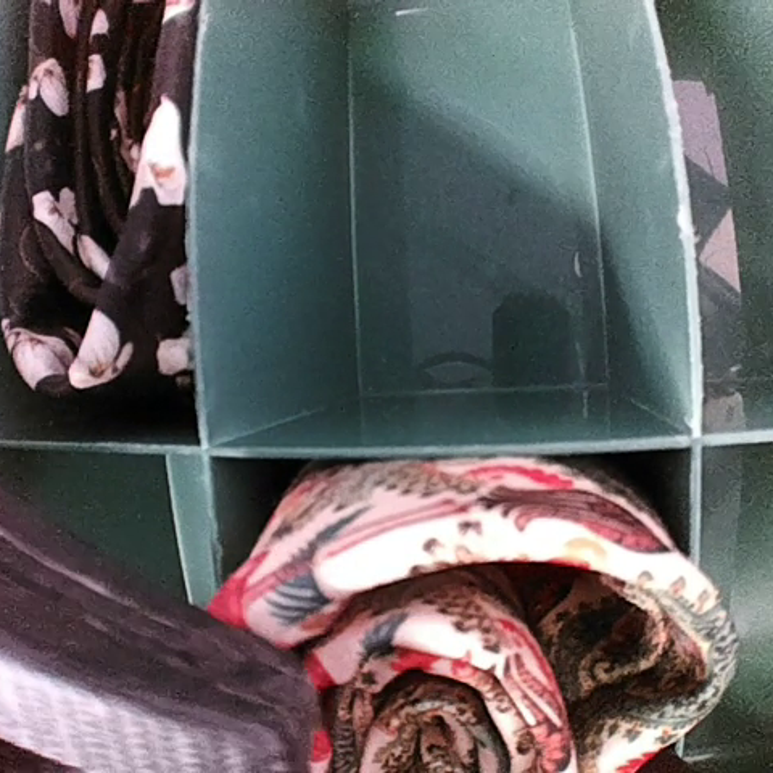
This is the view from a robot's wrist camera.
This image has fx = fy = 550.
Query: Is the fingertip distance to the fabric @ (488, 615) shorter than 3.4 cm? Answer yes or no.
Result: No.
